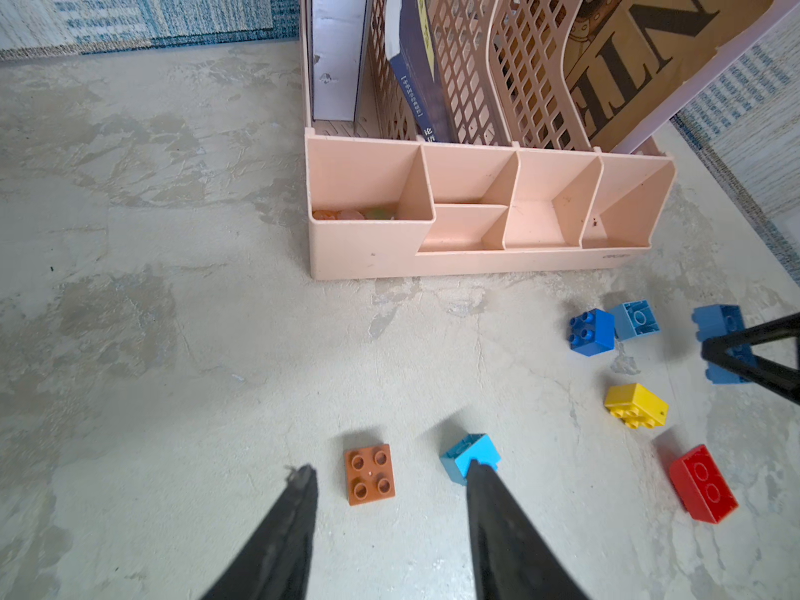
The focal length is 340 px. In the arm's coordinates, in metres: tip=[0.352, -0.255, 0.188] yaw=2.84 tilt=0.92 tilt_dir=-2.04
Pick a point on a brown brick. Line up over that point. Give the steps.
Brown brick: pixel (370, 474)
Going straight down, the gripper lands at: (351, 467)
Offset right in the image ≈ 0.014 m
Offset up in the image ≈ -0.004 m
Image right, in the arm's axes = (cos(yaw), sin(yaw)) = (cos(2.84), sin(2.84)) = (-0.955, 0.297)
Image up, in the arm's axes = (-sin(yaw), cos(yaw)) = (-0.297, -0.955)
Move = offset right * image right + offset up * image up = 0.014 * (-0.955, 0.297) + (-0.004) * (-0.297, -0.955) = (-0.012, 0.008) m
New position = tip + move = (0.352, -0.255) + (-0.012, 0.008) = (0.340, -0.247) m
Length of the move = sqrt((-0.012)^2 + 0.008^2) = 0.014 m
Lined up to begin with (within 0.02 m)? 0.014 < 0.02, so yes
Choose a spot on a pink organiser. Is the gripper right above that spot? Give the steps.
Pink organiser: pixel (454, 264)
Going straight down, the gripper lands at: (351, 467)
Offset right in the image ≈ 0.077 m
Offset up in the image ≈ 0.146 m
Image right, in the arm's axes = (cos(yaw), sin(yaw)) = (cos(2.84), sin(2.84)) = (-0.955, 0.297)
Image up, in the arm's axes = (-sin(yaw), cos(yaw)) = (-0.297, -0.955)
Move = offset right * image right + offset up * image up = 0.077 * (-0.955, 0.297) + 0.146 * (-0.297, -0.955) = (-0.117, -0.117) m
New position = tip + move = (0.352, -0.255) + (-0.117, -0.117) = (0.235, -0.372) m
Length of the move = sqrt((-0.117)^2 + (-0.117)^2) = 0.165 m
Lined up (within 0.02 m)? 0.165 >= 0.02, so no
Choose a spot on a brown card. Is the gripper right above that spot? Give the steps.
Brown card: pixel (651, 62)
Going straight down, the gripper lands at: (351, 467)
Offset right in the image ≈ 0.210 m
Offset up in the image ≈ 0.271 m
Image right, in the arm's axes = (cos(yaw), sin(yaw)) = (cos(2.84), sin(2.84)) = (-0.955, 0.297)
Image up, in the arm's axes = (-sin(yaw), cos(yaw)) = (-0.297, -0.955)
Move = offset right * image right + offset up * image up = 0.210 * (-0.955, 0.297) + 0.271 * (-0.297, -0.955) = (-0.281, -0.196) m
New position = tip + move = (0.352, -0.255) + (-0.281, -0.196) = (0.071, -0.451) m
Length of the move = sqrt((-0.281)^2 + (-0.196)^2) = 0.343 m
Lined up (within 0.02 m)? 0.343 >= 0.02, so no
